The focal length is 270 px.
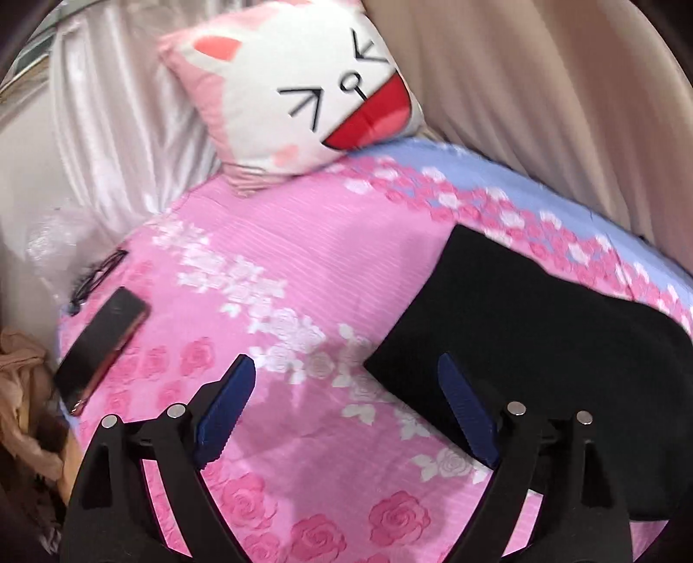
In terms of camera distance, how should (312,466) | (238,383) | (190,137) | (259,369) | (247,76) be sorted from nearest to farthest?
1. (238,383)
2. (312,466)
3. (259,369)
4. (247,76)
5. (190,137)

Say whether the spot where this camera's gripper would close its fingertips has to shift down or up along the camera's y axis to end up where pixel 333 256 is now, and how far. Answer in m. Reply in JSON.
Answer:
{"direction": "up", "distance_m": 0.060}

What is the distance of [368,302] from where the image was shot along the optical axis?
8.53 inches

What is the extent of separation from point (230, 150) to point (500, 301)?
0.383 metres

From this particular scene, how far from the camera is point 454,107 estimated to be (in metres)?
0.346

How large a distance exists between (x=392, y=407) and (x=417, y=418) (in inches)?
0.73

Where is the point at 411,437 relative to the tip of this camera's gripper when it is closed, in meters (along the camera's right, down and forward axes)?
(0.043, 0.063, 0.013)

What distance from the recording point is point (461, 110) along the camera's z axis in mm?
340

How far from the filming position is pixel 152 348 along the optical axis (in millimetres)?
196

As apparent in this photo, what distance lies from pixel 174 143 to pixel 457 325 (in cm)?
49.3

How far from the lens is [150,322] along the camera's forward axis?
21.7 cm

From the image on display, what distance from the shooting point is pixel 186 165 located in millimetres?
384

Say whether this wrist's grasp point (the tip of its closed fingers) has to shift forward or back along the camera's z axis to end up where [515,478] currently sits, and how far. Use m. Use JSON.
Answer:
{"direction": "back", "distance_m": 0.090}

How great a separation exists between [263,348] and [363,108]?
35.1 cm

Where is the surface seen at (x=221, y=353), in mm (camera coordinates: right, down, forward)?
(-99, 58, 192)

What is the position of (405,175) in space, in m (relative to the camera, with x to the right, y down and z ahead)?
(0.089, -0.157, 0.364)

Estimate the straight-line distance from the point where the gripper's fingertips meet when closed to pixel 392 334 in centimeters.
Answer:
6.8

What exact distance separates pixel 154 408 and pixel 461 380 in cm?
22.1

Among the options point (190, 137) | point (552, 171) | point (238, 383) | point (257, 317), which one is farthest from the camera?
point (190, 137)

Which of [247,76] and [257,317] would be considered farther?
[247,76]

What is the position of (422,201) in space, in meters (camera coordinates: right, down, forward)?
(0.099, -0.101, 0.316)

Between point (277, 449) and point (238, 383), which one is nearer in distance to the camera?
point (238, 383)

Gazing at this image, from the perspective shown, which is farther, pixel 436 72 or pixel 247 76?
pixel 436 72

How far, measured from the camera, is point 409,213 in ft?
0.979

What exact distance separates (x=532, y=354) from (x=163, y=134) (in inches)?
22.18

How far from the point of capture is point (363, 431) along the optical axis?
0.149 metres

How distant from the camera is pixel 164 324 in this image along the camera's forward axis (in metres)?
0.215
